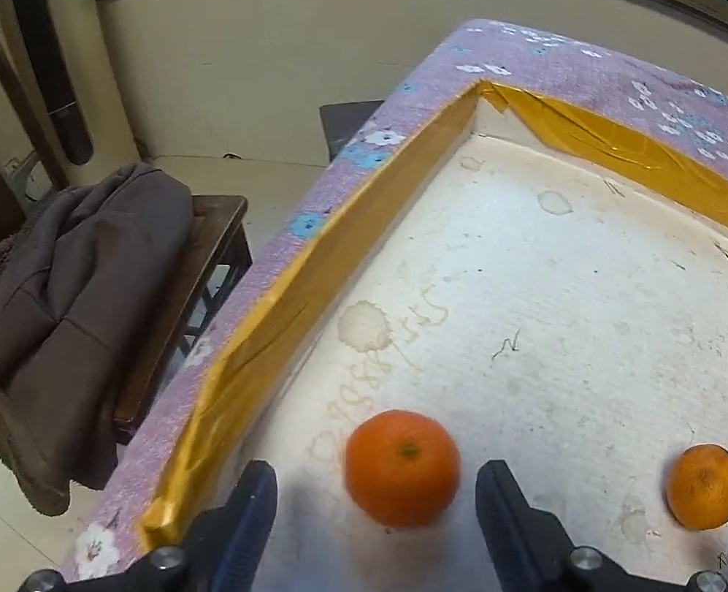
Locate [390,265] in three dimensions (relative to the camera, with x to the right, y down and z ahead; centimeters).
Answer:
(1.2, -1.4, 20.3)

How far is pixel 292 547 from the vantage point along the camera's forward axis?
0.122m

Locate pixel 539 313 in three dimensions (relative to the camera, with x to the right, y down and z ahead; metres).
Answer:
(0.077, 0.007, 0.187)

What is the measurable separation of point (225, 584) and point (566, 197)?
260 mm

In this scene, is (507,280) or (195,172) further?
(195,172)

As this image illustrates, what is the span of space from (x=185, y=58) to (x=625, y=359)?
1.743m

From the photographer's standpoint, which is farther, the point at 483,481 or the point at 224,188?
the point at 224,188

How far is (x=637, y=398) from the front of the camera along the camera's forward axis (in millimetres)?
158

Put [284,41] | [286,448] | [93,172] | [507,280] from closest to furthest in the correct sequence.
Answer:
1. [286,448]
2. [507,280]
3. [284,41]
4. [93,172]

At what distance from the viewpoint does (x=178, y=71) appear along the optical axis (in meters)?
1.474

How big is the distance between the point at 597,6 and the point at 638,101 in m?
0.858

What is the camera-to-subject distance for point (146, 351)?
516 millimetres

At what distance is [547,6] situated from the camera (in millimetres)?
981

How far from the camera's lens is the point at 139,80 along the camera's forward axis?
1.529 meters

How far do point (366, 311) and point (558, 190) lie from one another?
15.5cm

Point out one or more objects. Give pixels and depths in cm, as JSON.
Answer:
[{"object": "bright orange", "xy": [401, 468], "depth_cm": 11.4}, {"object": "white foam tray", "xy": [637, 303], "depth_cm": 19.4}, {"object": "grey coat", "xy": [82, 303], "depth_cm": 48.2}]

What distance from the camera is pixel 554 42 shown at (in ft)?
1.658

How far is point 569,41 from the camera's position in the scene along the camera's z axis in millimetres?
523
